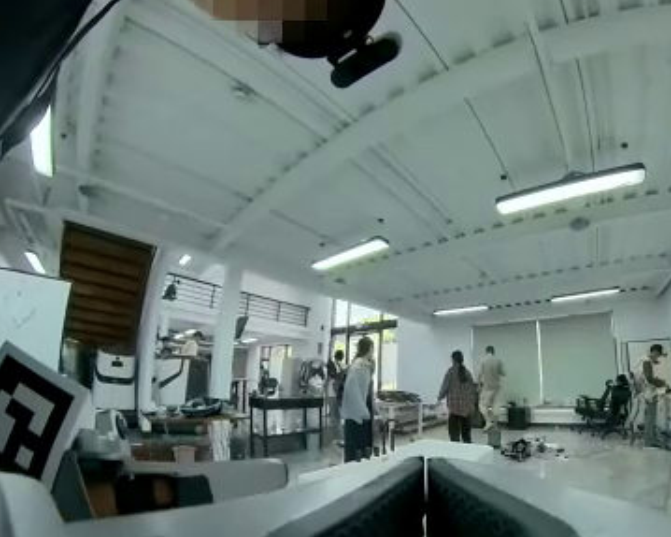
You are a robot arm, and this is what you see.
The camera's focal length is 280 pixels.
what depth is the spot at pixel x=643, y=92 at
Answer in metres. Roughly 1.009 m.
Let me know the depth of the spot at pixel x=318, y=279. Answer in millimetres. It's 4751 mm away.
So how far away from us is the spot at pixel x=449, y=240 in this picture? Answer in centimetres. Its depth is about 330.6 cm.
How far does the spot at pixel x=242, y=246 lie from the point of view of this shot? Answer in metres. The camera is 4.228 m from the spot at pixel x=242, y=246.
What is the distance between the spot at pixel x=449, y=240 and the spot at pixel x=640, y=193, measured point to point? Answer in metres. The distance is about 2.202 m.
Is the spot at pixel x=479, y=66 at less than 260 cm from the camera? yes
